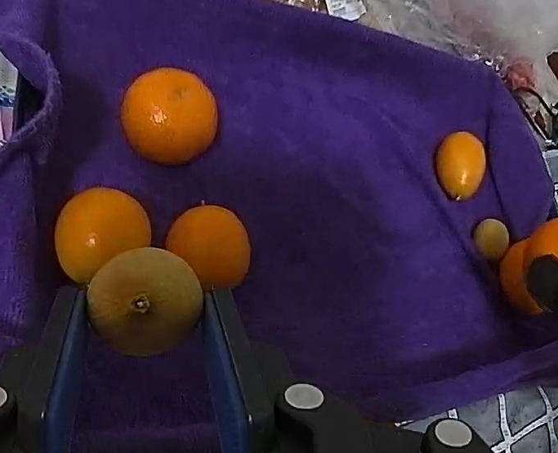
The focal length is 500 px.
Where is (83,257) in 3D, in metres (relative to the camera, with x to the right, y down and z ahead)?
(-0.061, 0.011, 0.151)

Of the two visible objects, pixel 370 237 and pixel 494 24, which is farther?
pixel 494 24

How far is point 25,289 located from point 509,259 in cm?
25.5

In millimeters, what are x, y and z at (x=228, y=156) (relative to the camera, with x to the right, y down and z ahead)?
(-23, -32, 229)

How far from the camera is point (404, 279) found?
0.823ft

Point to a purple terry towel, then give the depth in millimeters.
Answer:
(314,115), 273 millimeters

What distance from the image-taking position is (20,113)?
0.159 meters

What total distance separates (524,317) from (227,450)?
0.260m

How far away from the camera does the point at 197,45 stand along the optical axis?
239 mm

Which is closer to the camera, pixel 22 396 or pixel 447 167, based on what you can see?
pixel 22 396

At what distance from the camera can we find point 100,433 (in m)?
0.125

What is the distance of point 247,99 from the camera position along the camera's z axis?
0.252 meters

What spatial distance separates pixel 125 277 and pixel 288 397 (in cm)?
4.9

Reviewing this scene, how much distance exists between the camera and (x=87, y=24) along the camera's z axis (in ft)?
0.662

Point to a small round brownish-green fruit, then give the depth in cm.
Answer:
(145, 300), 11.0 cm

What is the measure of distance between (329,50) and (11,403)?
25.7 cm

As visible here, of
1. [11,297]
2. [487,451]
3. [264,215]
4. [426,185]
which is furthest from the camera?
[426,185]

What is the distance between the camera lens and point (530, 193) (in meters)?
0.320

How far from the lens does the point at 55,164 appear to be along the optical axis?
177mm
